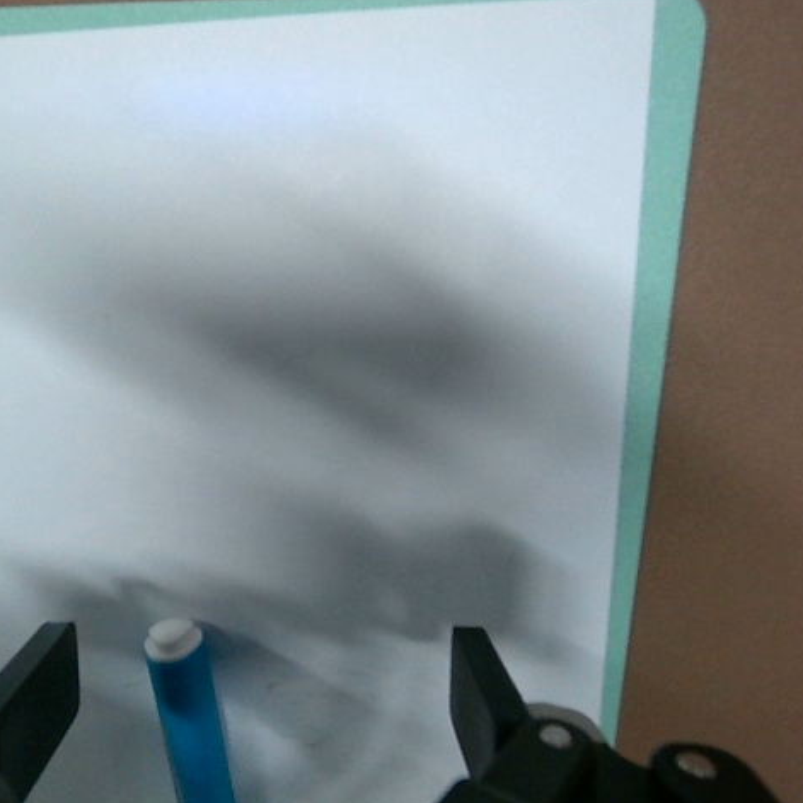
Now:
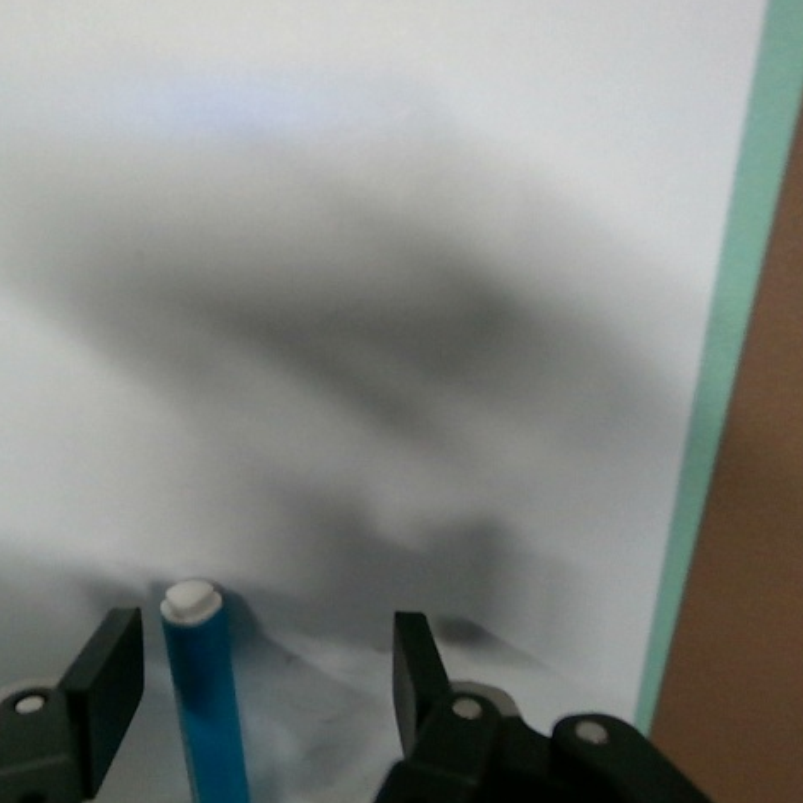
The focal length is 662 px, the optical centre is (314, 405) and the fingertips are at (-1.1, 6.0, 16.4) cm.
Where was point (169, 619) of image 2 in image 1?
[152, 656]
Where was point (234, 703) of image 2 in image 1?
[219, 722]
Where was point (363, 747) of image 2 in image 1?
[356, 749]
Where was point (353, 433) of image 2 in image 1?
[343, 446]
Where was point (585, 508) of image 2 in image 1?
[554, 508]
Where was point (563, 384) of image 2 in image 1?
[529, 395]
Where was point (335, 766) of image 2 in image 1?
[325, 771]
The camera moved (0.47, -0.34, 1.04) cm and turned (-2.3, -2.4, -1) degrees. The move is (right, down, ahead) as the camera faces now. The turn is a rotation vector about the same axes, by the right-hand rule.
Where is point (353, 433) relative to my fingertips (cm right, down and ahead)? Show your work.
In image 1: (343, 446)
Lens distortion: small
With the camera's turn undone = (343, 446) rotated by (2.3, 2.4, 1) degrees = (370, 420)
Disparity in x = 370 - 353 = 17 px
Pixels from centre = 370 - 314 = 56 px
Depth = (focal length * move right - pixels from centre * move ahead) / disparity = (662 * 0.47 - 56 * 1.04) / 17 = (311.14 - 58.24) / 17 = 252.9 / 17 = 14.9 cm
Right of the camera = (x - centre x) * depth / focal length = (353 - 314) * 14.9 / 662 = 0.9 cm
Down from the camera = (y - centre y) * depth / focal length = (433 - 405) * 14.9 / 662 = 0.6 cm
Offset = (right, down, depth) - fingertips = (0.9, 0.6, 14.9) - (-1.1, 6.0, 16.4) = (2.0, -5.4, -1.5) cm
Would closing now pinch that exact spot? no
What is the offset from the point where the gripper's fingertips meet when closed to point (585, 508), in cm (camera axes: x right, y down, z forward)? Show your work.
In image 1: (554, 508)
Lens distortion: small
With the camera's turn undone = (554, 508) rotated by (2.3, 2.4, 1) degrees = (583, 487)
Disparity in y = 487 - 508 = -21 px
Pixels from centre = 487 - 405 = 82 px
Depth = (focal length * move down - pixels from centre * move ahead) / disparity = (662 * (-0.34) - 82 * 1.04) / (-21) = (-225.08 - 85.28) / (-21) = -310.36 / (-21) = 14.8 cm
Right of the camera = (x - centre x) * depth / focal length = (585 - 314) * 14.8 / 662 = 6.1 cm
Down from the camera = (y - centre y) * depth / focal length = (508 - 405) * 14.8 / 662 = 2.3 cm
Offset = (right, down, depth) - fingertips = (6.1, 2.3, 14.8) - (-1.1, 6.0, 16.4) = (7.2, -3.7, -1.6) cm
Would closing now pinch that exact spot? no
